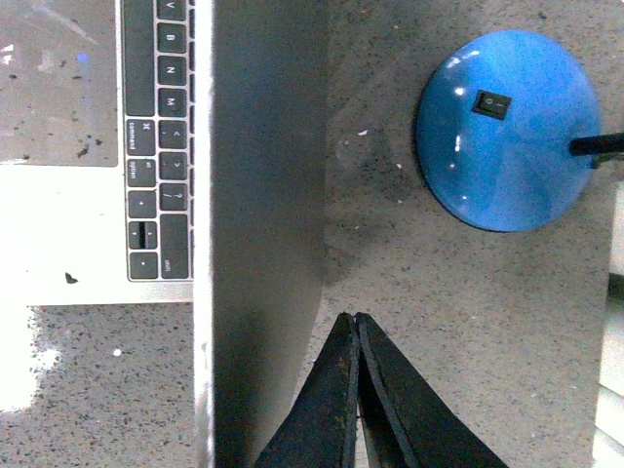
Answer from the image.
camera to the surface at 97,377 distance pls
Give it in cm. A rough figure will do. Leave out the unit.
25
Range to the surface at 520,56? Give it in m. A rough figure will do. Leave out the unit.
0.26
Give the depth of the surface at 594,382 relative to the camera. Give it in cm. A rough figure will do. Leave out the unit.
31
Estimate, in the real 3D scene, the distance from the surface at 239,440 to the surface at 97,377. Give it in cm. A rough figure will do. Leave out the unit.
22
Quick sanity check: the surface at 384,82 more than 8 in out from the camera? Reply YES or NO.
YES
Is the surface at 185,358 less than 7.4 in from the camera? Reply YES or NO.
NO
